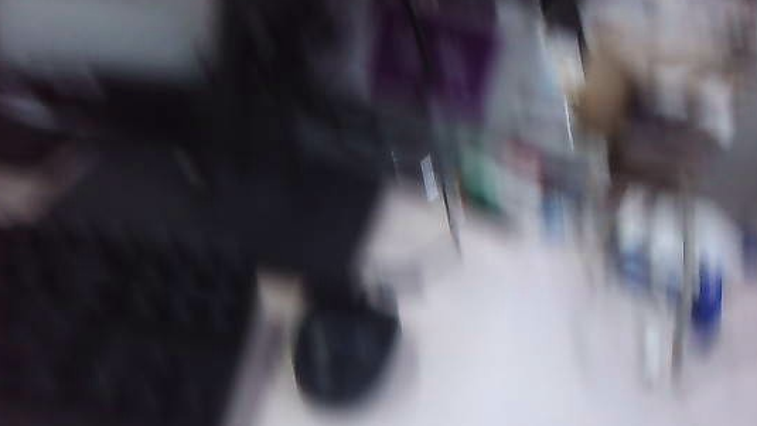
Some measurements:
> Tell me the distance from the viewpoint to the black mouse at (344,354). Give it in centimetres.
Somewhere near 35.5 centimetres.
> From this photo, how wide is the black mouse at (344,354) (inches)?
I'd say 2.3 inches.
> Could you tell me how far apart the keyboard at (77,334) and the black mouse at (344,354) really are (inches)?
My estimate is 5.2 inches.
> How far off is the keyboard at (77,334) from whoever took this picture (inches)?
Roughly 12.4 inches from the viewpoint.
